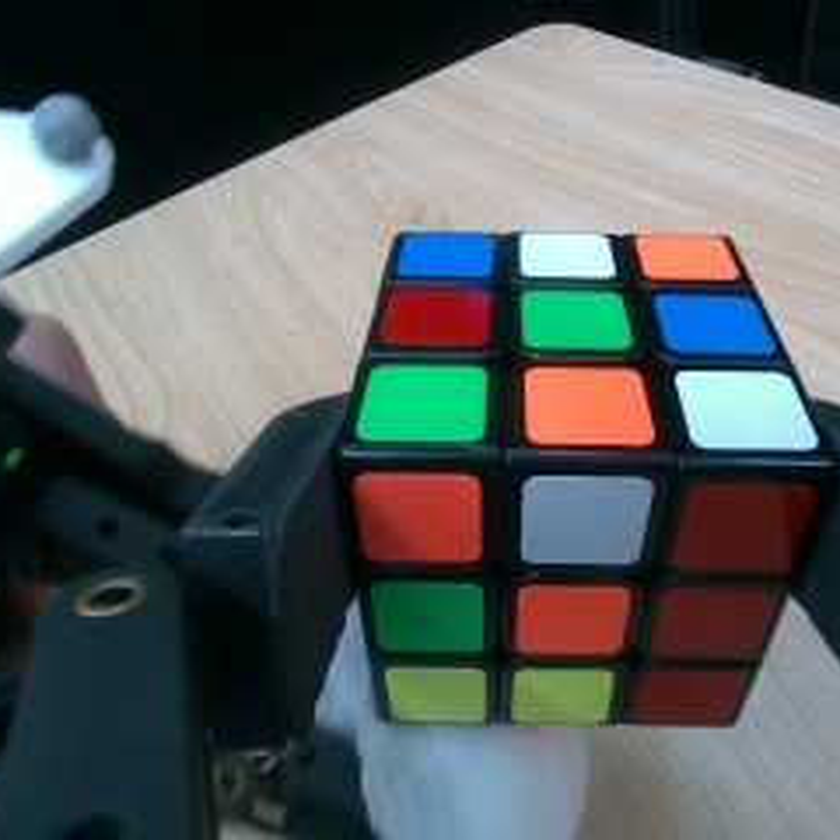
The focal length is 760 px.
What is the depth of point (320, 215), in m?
0.40
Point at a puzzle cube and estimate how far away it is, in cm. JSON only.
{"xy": [586, 467], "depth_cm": 7.5}
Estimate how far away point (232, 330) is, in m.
0.34
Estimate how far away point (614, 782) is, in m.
0.18
